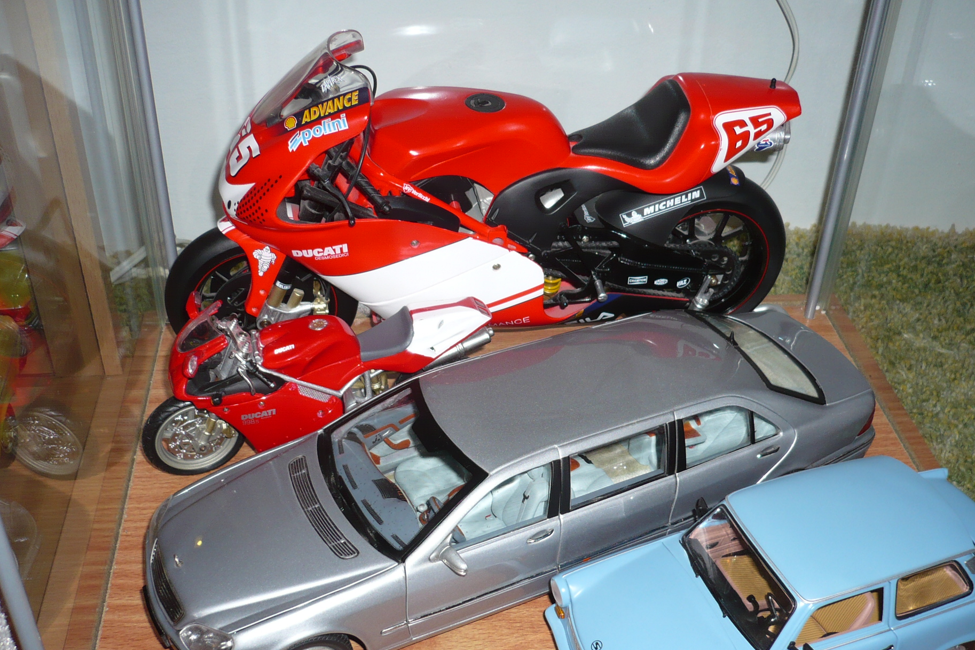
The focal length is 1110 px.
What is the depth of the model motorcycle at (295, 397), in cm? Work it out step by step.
Edges: (141, 437), (485, 305)
True size ≈ 17.6 cm
Apparent size = √((485 - 141)² + (437 - 305)²) = 368 px
Depth = focal length × true size / apparent size = 1110 × 17.6 / 368 = 53.1 cm
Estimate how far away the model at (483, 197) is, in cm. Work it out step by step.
Edges: (177, 257), (785, 249)
True size ≈ 31.6 cm
Apparent size = √((785 - 177)² + (257 - 249)²) = 608 px
Depth = focal length × true size / apparent size = 1110 × 31.6 / 608 = 57.7 cm
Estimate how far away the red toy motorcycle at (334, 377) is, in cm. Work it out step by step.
Edges: (142, 439), (490, 312)
True size ≈ 17.7 cm
Apparent size = √((490 - 142)² + (439 - 312)²) = 370 px
Depth = focal length × true size / apparent size = 1110 × 17.7 / 370 = 53.1 cm
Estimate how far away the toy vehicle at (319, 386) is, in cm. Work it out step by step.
Edges: (142, 439), (491, 313)
True size ≈ 17.7 cm
Apparent size = √((491 - 142)² + (439 - 313)²) = 371 px
Depth = focal length × true size / apparent size = 1110 × 17.7 / 371 = 53.0 cm
